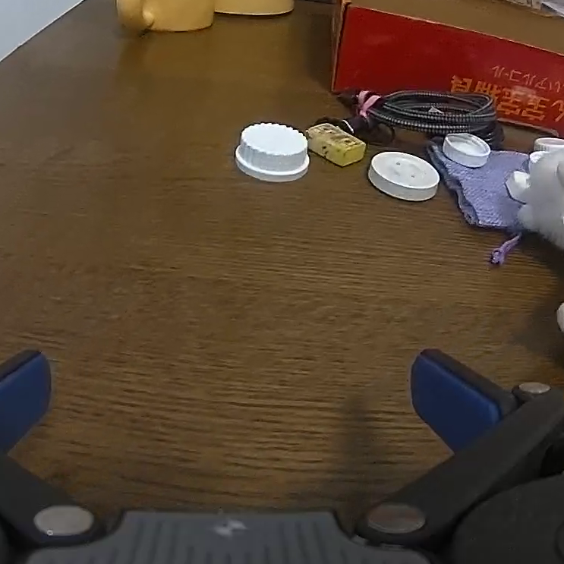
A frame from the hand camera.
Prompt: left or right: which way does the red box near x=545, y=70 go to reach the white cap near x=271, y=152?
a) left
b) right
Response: a

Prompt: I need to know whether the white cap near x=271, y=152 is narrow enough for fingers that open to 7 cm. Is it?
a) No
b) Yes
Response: b

